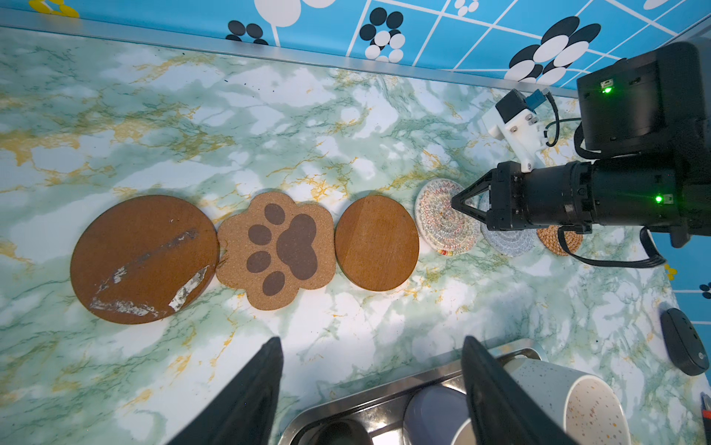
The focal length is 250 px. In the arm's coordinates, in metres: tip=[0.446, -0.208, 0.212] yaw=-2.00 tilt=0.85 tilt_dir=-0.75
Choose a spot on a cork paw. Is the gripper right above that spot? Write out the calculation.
Cork paw: at (275, 240)
Going straight down, the gripper lands at: (306, 316)
Gap right in the picture ≈ -0.041 m
Gap up in the picture ≈ 0.075 m
Picture right, in the arm's axes = (cos(yaw), sin(yaw)) = (cos(-2.00), sin(-2.00)) = (-0.416, -0.909)
Picture up, in the arm's axes = (-sin(yaw), cos(yaw)) = (0.909, -0.416)
Move = gap right × picture right + gap up × picture up = -0.041 × (-0.416, -0.909) + 0.075 × (0.909, -0.416) = (0.085, 0.006) m
New position = tip + move = (0.446, -0.208) + (0.085, 0.006) = (0.531, -0.202) m
Distance to move = √(0.085² + 0.006²) = 0.085 m
Lined up (within 0.02 m)? 0.085 ≥ 0.02, so no
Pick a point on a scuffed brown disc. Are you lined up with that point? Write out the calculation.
Scuffed brown disc: at (146, 251)
Going straight down, the gripper lands at: (306, 316)
Gap right in the picture ≈ -0.153 m
Gap up in the picture ≈ 0.056 m
Picture right, in the arm's axes = (cos(yaw), sin(yaw)) = (cos(-2.00), sin(-2.00)) = (-0.416, -0.909)
Picture up, in the arm's axes = (-sin(yaw), cos(yaw)) = (0.909, -0.416)
Move = gap right × picture right + gap up × picture up = -0.153 × (-0.416, -0.909) + 0.056 × (0.909, -0.416) = (0.115, 0.116) m
New position = tip + move = (0.446, -0.208) + (0.115, 0.116) = (0.561, -0.092) m
Distance to move = √(0.115² + 0.116²) = 0.163 m
Lined up (within 0.02 m)? 0.163 ≥ 0.02, so no
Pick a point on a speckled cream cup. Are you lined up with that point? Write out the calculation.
Speckled cream cup: at (578, 401)
Going straight down, the gripper lands at: (306, 316)
Gap right in the picture ≈ 0.307 m
Gap up in the picture ≈ -0.089 m
Picture right, in the arm's axes = (cos(yaw), sin(yaw)) = (cos(-2.00), sin(-2.00)) = (-0.416, -0.909)
Picture up, in the arm's axes = (-sin(yaw), cos(yaw)) = (0.909, -0.416)
Move = gap right × picture right + gap up × picture up = 0.307 × (-0.416, -0.909) + (-0.089) × (0.909, -0.416) = (-0.209, -0.242) m
New position = tip + move = (0.446, -0.208) + (-0.209, -0.242) = (0.237, -0.450) m
Distance to move = √((-0.209)² + (-0.242)²) = 0.320 m
Lined up (within 0.02 m)? 0.320 ≥ 0.02, so no
